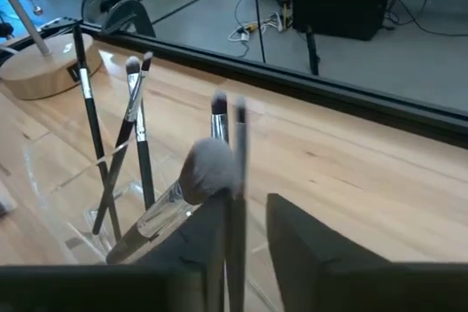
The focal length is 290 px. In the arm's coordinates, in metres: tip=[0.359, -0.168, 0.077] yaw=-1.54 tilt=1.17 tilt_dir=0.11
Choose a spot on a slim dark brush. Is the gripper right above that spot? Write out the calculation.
Slim dark brush: at (238, 155)
Where the gripper would land: (247, 205)
Gap right in the image ≈ -0.001 m
Gap up in the image ≈ 0.013 m
Image right, in the arm's axes = (cos(yaw), sin(yaw)) = (cos(-1.54), sin(-1.54)) = (0.031, -1.000)
Image up, in the arm's axes = (-sin(yaw), cos(yaw)) = (1.000, 0.031)
Move = gap right * image right + gap up * image up = -0.001 * (0.031, -1.000) + 0.013 * (1.000, 0.031) = (0.013, 0.001) m
New position = tip + move = (0.359, -0.168) + (0.013, 0.001) = (0.372, -0.167) m
Distance to move = sqrt(0.013^2 + 0.001^2) = 0.013 m
Lined up (within 0.02 m)? 0.013 < 0.02, so yes
